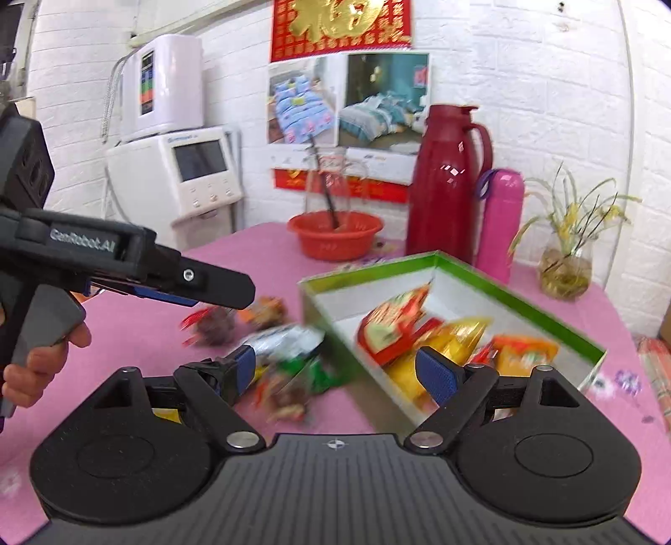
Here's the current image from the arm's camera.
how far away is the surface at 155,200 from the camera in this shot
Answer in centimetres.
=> 70.0 cm.
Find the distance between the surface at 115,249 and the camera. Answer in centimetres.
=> 9.0 cm.
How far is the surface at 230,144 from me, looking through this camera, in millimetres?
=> 803 mm.
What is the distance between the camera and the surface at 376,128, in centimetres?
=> 59.8 cm.
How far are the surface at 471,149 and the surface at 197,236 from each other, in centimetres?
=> 69.4 cm.
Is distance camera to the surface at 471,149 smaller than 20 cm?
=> No.
